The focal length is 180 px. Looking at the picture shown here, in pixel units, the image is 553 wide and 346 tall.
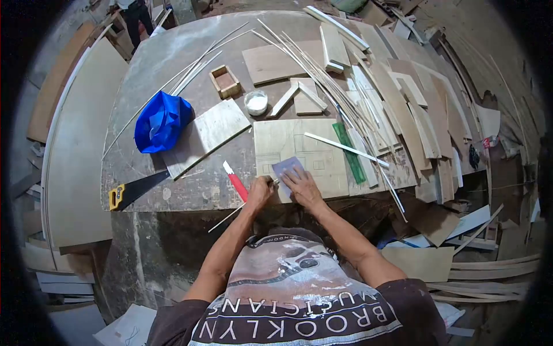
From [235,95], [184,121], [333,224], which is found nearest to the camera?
[333,224]

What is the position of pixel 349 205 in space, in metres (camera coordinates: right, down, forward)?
(0.589, 0.248, 1.459)

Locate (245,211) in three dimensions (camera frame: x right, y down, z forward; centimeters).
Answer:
(-9.9, 9.2, 47.2)

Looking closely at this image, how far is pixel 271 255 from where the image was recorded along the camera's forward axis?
363 millimetres

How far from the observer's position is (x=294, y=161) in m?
0.632

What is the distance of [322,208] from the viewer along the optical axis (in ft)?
1.684

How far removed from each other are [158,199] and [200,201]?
0.638 ft

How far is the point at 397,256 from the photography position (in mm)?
1352

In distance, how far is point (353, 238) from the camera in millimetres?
413

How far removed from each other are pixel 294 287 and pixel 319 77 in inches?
30.06

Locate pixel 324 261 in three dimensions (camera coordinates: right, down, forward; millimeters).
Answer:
(84, 164, 310)

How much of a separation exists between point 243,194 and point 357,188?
1.416 feet

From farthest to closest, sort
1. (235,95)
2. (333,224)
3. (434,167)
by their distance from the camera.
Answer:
(434,167) > (235,95) > (333,224)

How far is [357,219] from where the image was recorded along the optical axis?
57.28 inches

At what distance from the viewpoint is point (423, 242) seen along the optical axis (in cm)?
112.7

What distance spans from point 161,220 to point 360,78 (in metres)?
1.796

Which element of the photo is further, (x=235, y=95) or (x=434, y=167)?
(x=434, y=167)

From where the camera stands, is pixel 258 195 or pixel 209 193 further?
pixel 209 193

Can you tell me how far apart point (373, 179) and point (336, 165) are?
0.553 ft

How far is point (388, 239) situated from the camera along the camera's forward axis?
4.579ft

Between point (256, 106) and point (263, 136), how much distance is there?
117 millimetres

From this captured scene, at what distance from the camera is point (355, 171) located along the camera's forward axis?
0.657m
